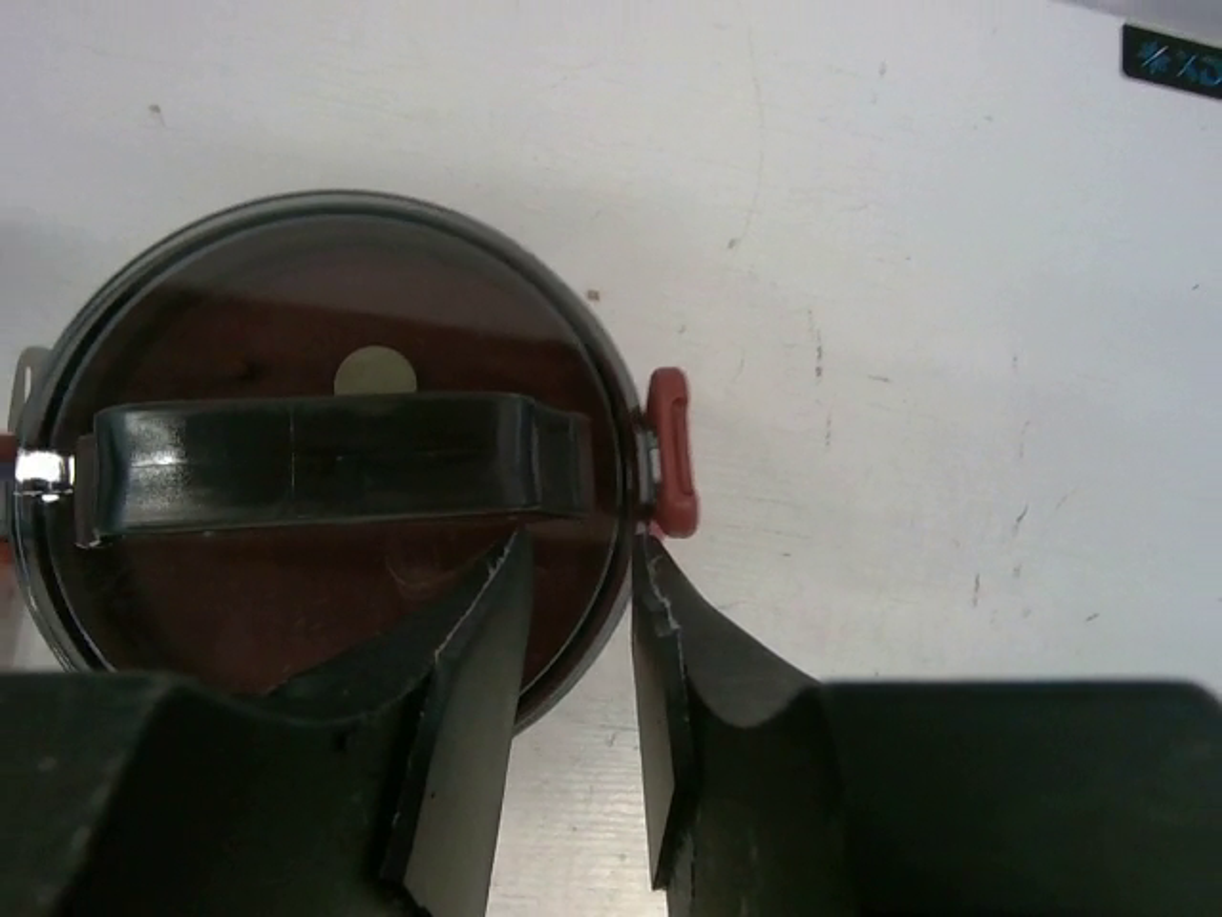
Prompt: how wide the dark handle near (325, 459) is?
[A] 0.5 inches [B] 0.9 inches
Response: B

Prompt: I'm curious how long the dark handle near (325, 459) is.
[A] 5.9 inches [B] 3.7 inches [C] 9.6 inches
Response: B

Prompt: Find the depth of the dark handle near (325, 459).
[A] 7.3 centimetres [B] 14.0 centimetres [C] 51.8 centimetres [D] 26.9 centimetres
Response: B

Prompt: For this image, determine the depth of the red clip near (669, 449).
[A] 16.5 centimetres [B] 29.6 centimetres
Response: A

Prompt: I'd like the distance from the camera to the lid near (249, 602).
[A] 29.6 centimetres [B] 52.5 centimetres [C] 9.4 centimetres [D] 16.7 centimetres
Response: D

